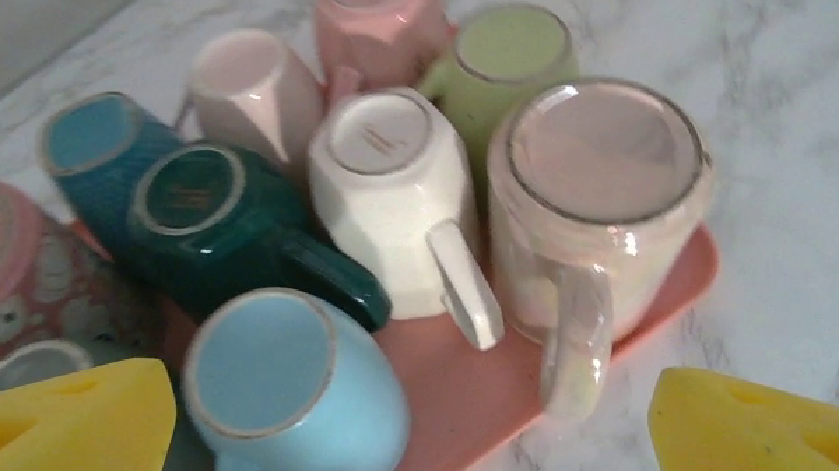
Which direction, right or left, in the image should the glossy pale pink mug located at (597,204) be carried to place it onto the white mug located at (388,189)?
Left.

If a tool sweeps the light blue mug located at (298,400) rightward in the camera image, does the light blue mug located at (298,400) get closer to the glossy pale pink mug located at (597,204)?
Yes.

If you traced a finger across the picture starting from its right side, would it hit the light blue mug located at (298,400) after the teal mug located at (94,141)?
No.

Which is horizontally closer to the left edge of the image, the dark green mug located at (220,218) or the floral pink mug located at (3,269)?
The floral pink mug.

Would moving the white mug located at (388,189) a bit to the left, as the camera sees it, bring it sideways closer to the floral pink mug located at (3,269)?
Yes.

